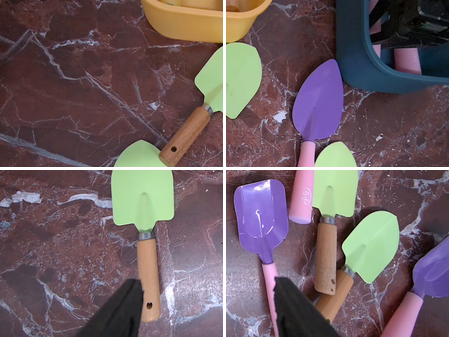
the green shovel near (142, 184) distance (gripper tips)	0.185 m.
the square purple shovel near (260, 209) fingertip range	0.180 m.
